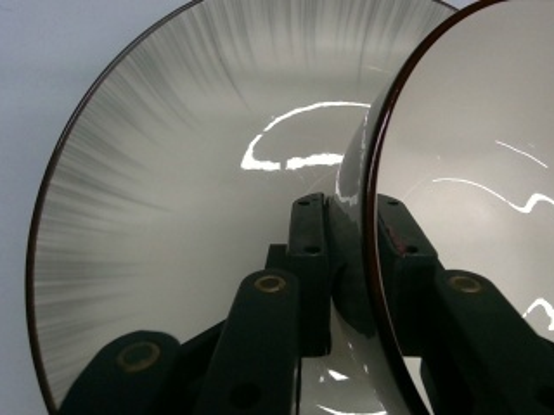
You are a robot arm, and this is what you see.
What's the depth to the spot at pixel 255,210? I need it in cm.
13.0 centimeters
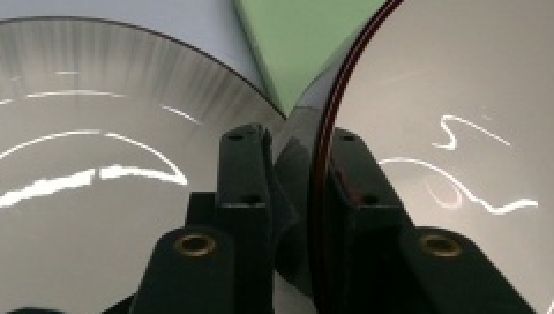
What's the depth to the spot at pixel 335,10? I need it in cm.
26.8 centimeters
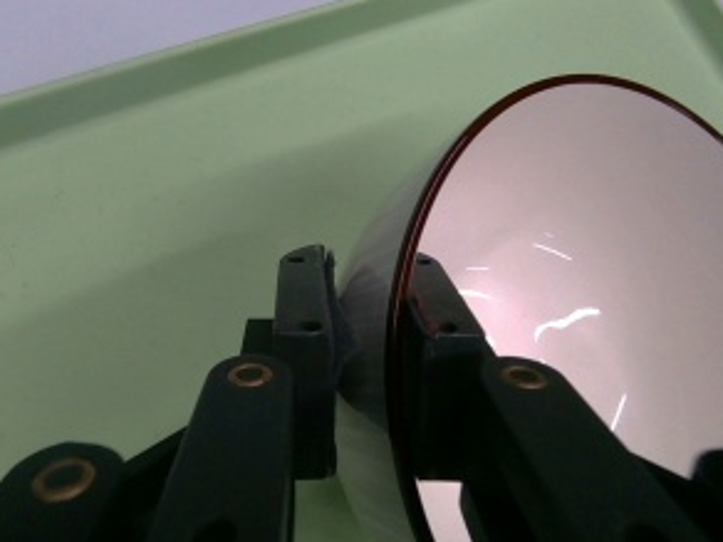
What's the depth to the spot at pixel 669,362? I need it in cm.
17.6 centimeters
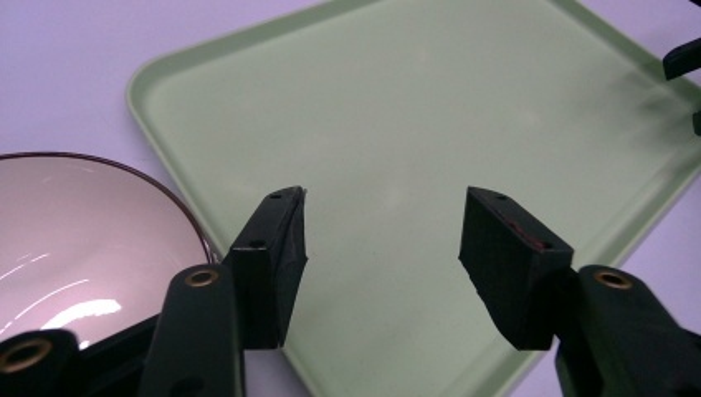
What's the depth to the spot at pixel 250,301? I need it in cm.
7.5 centimeters
